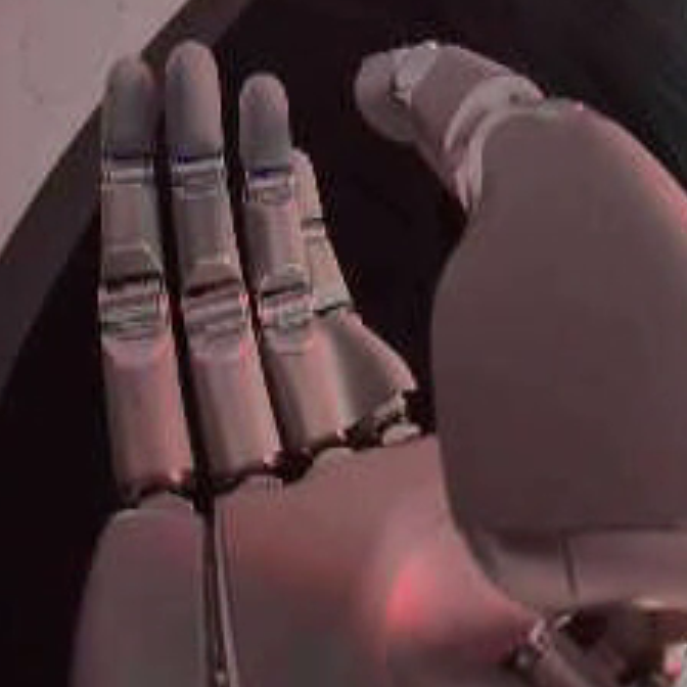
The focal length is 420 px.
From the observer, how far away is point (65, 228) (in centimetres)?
25.3

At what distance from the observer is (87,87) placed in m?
0.184

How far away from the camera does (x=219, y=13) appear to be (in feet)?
0.996

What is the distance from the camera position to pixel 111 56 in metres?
0.185

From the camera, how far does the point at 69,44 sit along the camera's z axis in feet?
0.498
